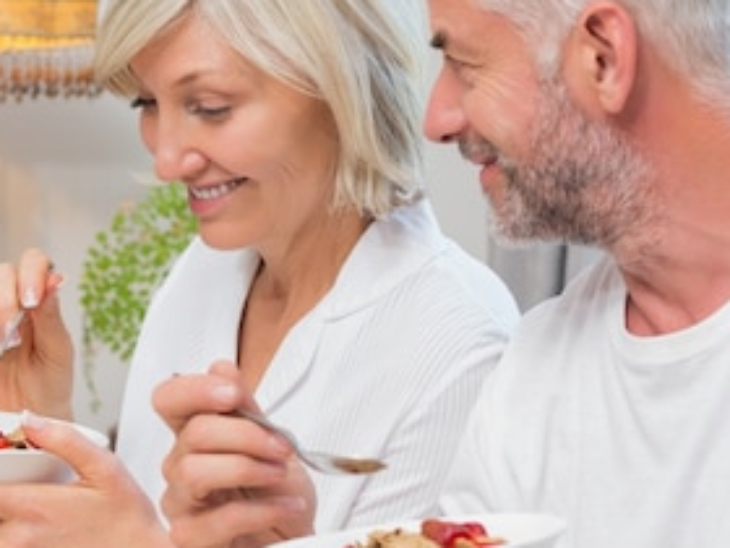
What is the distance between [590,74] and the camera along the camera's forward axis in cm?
169

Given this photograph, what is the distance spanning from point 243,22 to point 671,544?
723mm

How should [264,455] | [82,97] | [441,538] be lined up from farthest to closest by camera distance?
1. [82,97]
2. [264,455]
3. [441,538]

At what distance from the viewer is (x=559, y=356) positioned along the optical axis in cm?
184

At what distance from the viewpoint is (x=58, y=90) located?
447 centimetres

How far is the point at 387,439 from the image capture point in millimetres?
2031

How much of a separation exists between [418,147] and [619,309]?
0.48m

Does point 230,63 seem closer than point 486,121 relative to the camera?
No

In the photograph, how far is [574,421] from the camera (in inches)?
70.6

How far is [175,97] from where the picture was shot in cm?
218

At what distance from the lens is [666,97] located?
169 centimetres

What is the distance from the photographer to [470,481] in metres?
1.86

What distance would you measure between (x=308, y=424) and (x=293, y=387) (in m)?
0.06

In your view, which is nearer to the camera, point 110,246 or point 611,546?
point 611,546

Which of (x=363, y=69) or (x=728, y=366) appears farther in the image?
(x=363, y=69)

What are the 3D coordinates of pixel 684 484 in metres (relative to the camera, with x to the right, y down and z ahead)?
(0.24, 0.16, 1.68)

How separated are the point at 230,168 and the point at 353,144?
12 cm

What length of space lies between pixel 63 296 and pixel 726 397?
10.8ft

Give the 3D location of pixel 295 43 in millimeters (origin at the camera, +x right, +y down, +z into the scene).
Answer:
(-65, -217, 2151)

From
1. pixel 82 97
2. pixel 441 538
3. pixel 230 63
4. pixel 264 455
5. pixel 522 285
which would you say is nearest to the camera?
pixel 441 538

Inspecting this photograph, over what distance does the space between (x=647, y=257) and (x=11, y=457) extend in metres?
0.50

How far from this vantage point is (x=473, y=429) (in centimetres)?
188

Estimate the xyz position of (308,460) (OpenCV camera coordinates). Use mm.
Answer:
(-40, 133, 1622)
